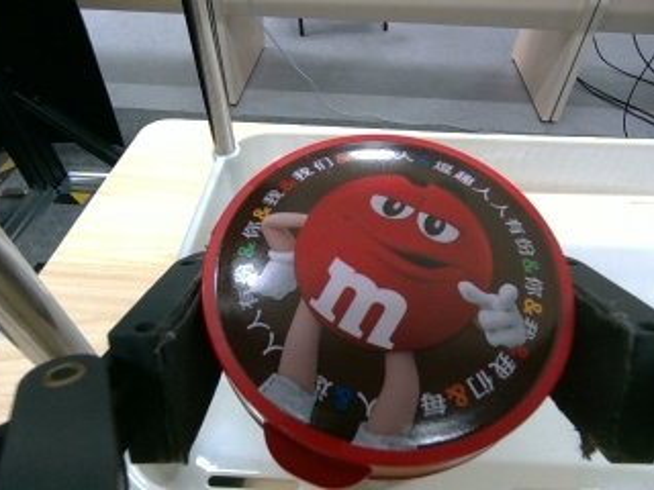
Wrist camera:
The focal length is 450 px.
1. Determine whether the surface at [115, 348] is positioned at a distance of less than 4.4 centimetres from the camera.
no
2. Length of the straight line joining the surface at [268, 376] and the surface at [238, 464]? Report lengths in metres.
The distance is about 0.131 metres.
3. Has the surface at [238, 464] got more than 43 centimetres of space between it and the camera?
no
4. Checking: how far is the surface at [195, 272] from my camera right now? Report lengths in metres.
0.089 metres or so.
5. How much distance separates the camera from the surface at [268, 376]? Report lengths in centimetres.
That's 7.0 centimetres.
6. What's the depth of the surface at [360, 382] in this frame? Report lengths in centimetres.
Estimated at 6.9 centimetres.
